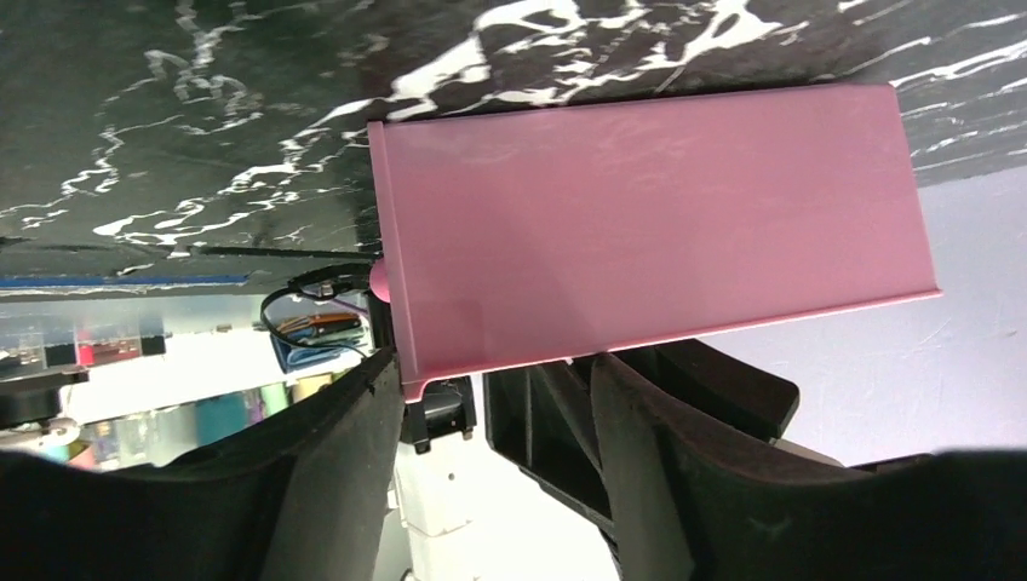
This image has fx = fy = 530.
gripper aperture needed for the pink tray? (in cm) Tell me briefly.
From the image, the width of the pink tray is estimated at 7.1 cm.
